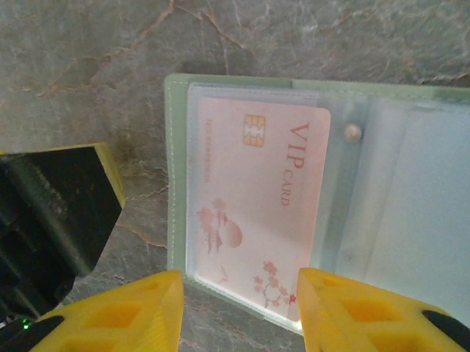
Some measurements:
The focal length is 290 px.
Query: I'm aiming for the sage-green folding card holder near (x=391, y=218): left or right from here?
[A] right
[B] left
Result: A
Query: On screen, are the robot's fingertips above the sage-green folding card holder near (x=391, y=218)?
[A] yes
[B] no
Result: B
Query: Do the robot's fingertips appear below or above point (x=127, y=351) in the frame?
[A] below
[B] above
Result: B
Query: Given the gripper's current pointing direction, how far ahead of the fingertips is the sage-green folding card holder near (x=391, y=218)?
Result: 11 mm.
